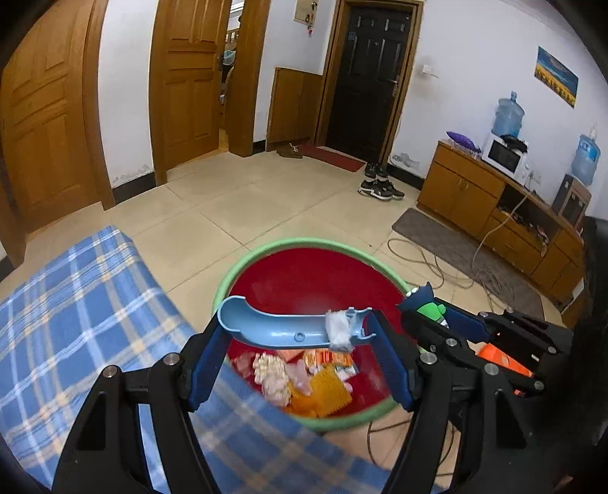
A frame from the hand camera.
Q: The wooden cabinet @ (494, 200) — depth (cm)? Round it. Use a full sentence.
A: Judging by eye, the wooden cabinet @ (494, 200) is 117cm from the camera.
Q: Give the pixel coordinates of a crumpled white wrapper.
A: (338, 329)
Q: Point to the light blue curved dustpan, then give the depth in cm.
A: (274, 323), 11cm
